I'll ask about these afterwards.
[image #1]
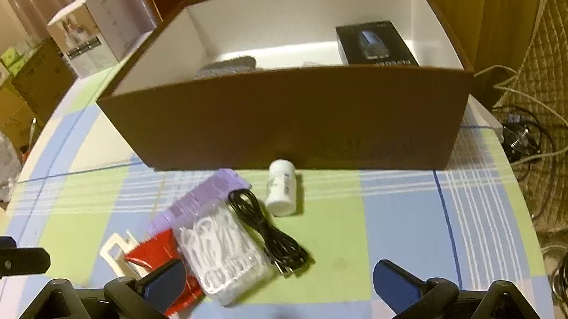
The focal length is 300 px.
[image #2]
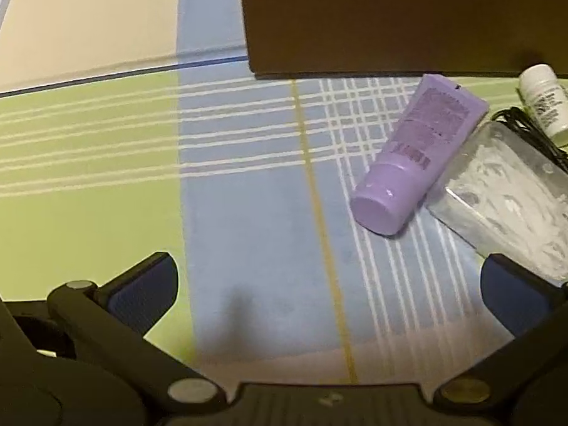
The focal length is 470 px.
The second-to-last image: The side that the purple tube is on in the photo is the left.
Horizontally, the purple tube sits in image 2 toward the right.
